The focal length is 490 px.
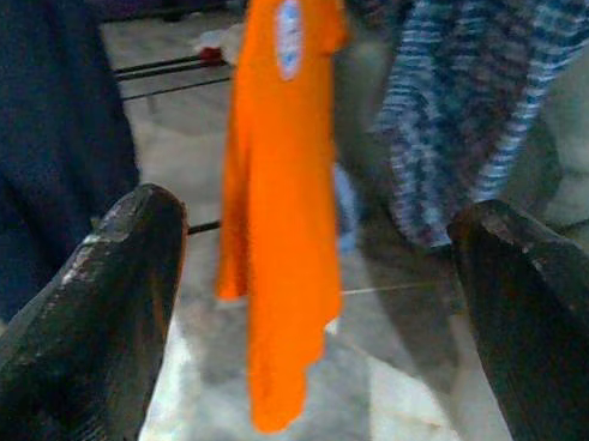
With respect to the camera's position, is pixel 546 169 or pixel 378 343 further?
pixel 378 343

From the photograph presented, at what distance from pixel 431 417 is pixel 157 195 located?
2.834 ft

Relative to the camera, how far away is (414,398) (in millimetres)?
863

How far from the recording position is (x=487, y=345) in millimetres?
88

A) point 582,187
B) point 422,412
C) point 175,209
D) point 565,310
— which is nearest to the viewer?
point 565,310

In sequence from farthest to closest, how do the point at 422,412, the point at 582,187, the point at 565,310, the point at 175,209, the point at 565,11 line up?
1. the point at 422,412
2. the point at 582,187
3. the point at 565,11
4. the point at 175,209
5. the point at 565,310

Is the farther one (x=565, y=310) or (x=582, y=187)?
(x=582, y=187)

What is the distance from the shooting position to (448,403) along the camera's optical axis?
2.815 feet

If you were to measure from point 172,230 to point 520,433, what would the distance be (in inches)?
2.59

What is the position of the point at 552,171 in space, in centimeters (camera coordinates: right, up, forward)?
(31.2, 5.9, 59.2)

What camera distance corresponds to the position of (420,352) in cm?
91.8

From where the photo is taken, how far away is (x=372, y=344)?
0.929 meters

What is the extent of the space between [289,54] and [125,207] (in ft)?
1.247

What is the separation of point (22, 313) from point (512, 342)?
0.073 m

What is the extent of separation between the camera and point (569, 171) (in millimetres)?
566

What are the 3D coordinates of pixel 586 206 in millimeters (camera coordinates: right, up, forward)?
(332, 16, 560)

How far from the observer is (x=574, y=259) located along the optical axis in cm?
7.3

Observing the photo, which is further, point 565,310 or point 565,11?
point 565,11

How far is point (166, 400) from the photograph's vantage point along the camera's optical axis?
2.745ft

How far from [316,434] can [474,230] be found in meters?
0.804

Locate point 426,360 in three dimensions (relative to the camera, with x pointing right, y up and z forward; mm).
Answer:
(242, -255, 910)

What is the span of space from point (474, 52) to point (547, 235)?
45.2 cm

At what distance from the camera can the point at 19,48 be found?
36.2 centimetres
